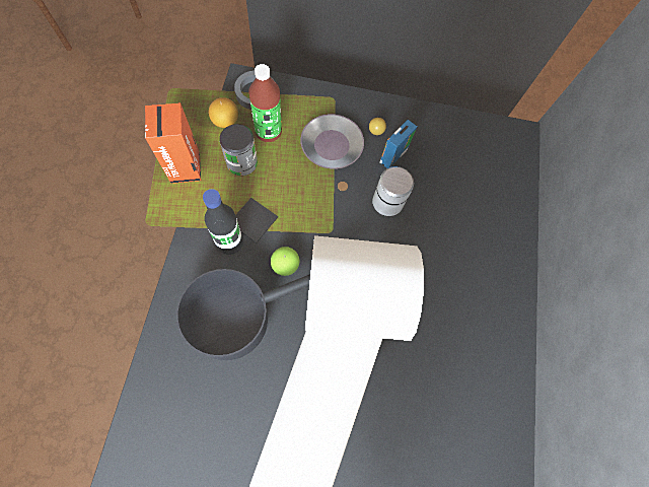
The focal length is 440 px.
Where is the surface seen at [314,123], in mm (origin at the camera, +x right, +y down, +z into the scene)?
(-24, -299, 1099)

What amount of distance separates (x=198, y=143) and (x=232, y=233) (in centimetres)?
31.6

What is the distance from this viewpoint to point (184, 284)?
959mm

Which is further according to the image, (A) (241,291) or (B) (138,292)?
(B) (138,292)

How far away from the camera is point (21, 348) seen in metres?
1.691

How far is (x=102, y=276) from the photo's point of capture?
1805mm

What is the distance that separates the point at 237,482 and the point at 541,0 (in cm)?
127.2

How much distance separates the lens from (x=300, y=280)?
865 millimetres

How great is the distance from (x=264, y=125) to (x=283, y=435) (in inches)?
31.33

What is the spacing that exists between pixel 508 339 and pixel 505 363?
0.174 feet

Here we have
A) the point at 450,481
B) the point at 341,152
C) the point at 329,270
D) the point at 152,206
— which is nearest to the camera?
the point at 329,270

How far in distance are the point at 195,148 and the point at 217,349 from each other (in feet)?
1.486

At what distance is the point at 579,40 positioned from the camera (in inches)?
94.59

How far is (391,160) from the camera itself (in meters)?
1.048

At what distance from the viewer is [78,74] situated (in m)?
2.137

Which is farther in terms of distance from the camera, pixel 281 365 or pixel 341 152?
pixel 341 152

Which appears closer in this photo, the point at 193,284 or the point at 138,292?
the point at 193,284

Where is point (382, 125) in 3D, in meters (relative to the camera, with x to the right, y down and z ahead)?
(0.143, -0.290, 1.085)

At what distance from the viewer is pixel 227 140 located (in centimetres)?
96.2

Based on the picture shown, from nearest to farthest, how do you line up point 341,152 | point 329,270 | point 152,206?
point 329,270 → point 152,206 → point 341,152

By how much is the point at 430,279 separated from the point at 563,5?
748 mm

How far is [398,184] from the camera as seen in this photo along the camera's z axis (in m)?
0.950

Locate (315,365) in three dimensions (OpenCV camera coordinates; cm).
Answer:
(-0.7, 10.4, 37.5)
